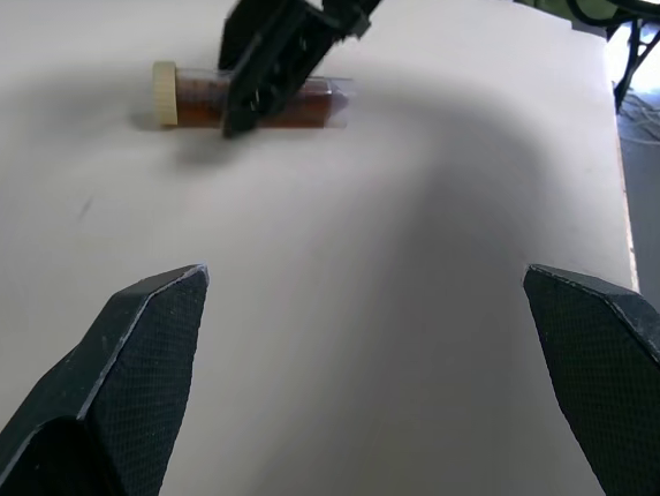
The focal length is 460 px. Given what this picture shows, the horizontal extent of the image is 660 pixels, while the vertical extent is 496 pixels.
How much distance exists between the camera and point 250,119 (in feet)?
0.808

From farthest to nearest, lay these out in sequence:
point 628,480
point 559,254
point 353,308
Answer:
1. point 559,254
2. point 353,308
3. point 628,480

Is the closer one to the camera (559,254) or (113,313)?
(113,313)

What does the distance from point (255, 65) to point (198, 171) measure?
0.197 feet

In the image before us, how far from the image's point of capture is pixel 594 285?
83 millimetres

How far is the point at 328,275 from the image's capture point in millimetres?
189

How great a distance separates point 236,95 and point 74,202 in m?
0.095

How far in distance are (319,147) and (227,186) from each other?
61mm

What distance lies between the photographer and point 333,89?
0.910 feet

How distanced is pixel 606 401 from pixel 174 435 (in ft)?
0.243

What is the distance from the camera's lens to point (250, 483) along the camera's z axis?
0.386 ft

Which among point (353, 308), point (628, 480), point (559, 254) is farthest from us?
point (559, 254)

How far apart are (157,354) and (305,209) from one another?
0.150 metres

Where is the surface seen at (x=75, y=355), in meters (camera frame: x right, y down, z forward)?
(-0.036, 0.015, 0.063)

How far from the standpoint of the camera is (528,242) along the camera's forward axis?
8.82 inches

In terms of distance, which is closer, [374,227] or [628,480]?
[628,480]

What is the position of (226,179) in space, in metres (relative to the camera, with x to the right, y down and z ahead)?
(-0.052, -0.034, 0.225)

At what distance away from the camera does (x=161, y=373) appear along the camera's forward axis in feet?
0.248

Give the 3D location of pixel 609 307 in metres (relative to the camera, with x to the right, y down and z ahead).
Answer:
(0.046, 0.010, 0.074)

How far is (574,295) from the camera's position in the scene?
0.268ft

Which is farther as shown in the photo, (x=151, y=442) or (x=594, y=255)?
(x=594, y=255)

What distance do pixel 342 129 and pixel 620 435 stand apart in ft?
0.742

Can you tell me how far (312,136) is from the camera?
0.855 feet
